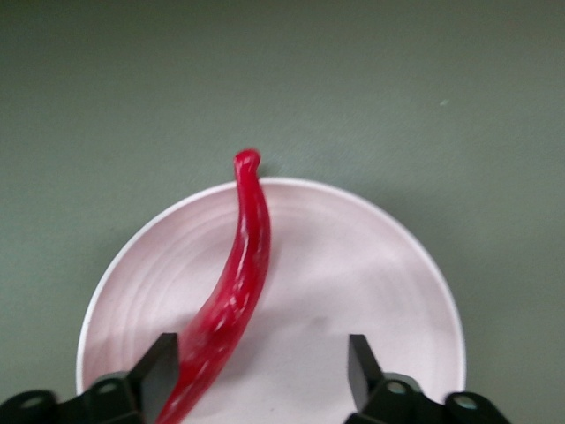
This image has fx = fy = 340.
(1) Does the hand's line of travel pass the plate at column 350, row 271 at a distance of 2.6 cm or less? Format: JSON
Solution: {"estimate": false}
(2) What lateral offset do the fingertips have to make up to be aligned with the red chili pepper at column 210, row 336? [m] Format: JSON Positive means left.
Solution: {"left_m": 0.026}
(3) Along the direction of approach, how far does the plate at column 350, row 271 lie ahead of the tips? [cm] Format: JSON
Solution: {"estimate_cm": 2.9}
